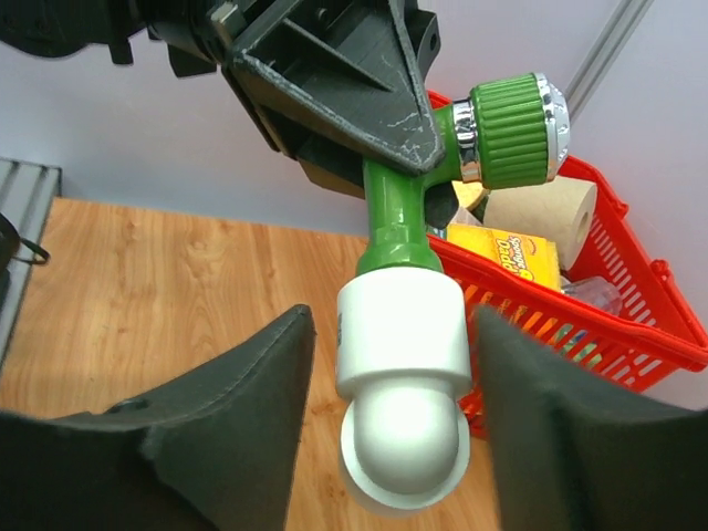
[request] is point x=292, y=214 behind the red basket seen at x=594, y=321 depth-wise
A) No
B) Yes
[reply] B
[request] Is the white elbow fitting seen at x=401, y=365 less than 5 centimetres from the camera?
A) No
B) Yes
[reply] A
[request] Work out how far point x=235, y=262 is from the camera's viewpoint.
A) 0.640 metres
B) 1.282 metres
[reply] A
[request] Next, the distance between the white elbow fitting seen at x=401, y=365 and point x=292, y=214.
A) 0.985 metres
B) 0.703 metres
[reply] B
